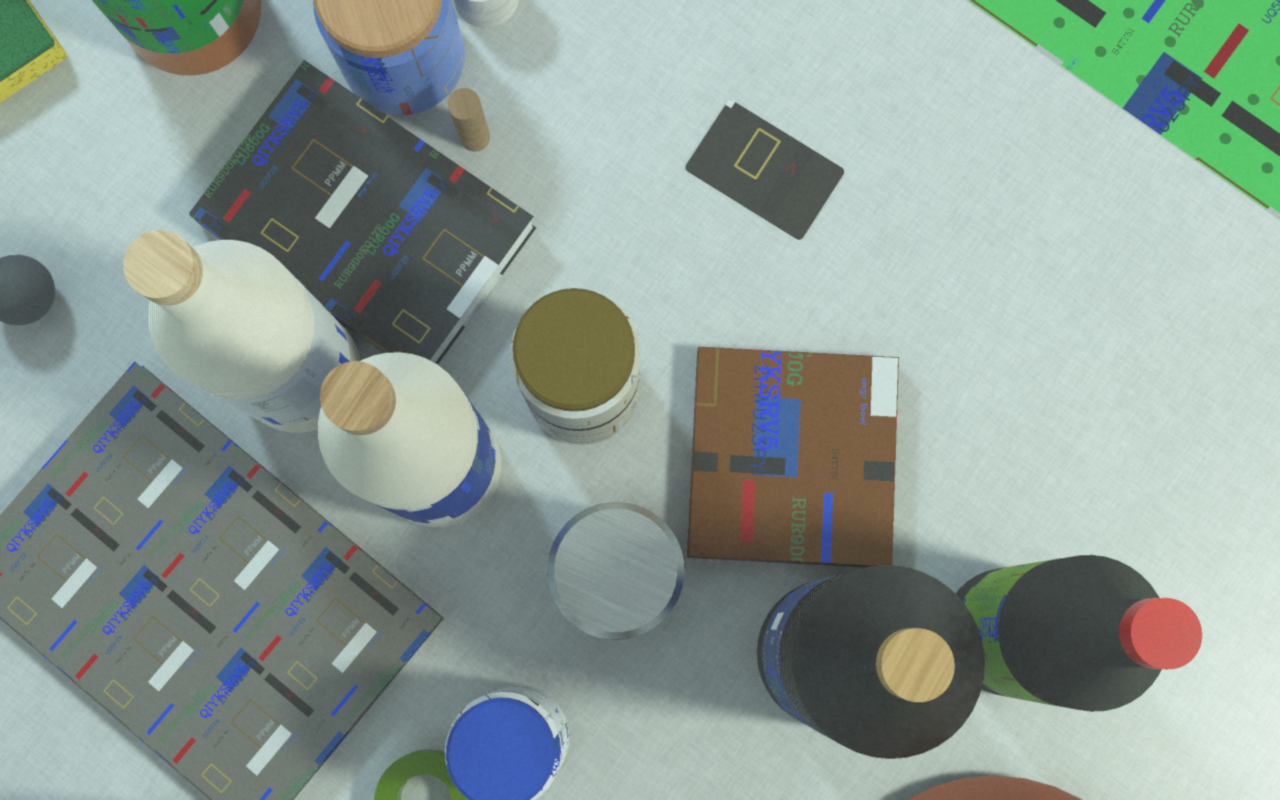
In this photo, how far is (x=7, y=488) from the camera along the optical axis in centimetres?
100.1

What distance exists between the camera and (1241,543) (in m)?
1.00

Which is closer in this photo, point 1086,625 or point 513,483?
point 1086,625

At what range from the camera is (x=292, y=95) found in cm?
100.4

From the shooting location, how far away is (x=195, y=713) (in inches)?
38.00

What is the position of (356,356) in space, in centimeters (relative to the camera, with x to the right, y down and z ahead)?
(-17.1, -2.6, 99.8)

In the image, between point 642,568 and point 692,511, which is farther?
point 692,511

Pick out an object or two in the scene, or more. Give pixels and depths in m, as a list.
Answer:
- bottle [238,326]: 0.787 m
- book [366,216]: 0.994 m

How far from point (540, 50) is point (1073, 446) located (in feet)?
1.35

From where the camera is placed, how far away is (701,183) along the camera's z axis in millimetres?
1028

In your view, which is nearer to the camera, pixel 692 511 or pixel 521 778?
pixel 521 778

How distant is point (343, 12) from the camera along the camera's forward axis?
3.028 feet

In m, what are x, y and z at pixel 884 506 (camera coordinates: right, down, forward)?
(0.145, 0.063, 0.980)

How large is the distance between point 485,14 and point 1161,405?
0.48 metres

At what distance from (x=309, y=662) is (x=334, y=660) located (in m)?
0.01

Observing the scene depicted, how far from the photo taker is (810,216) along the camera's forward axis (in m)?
1.02

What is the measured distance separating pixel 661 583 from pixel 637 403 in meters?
0.15

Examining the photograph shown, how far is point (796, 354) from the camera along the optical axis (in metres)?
0.99
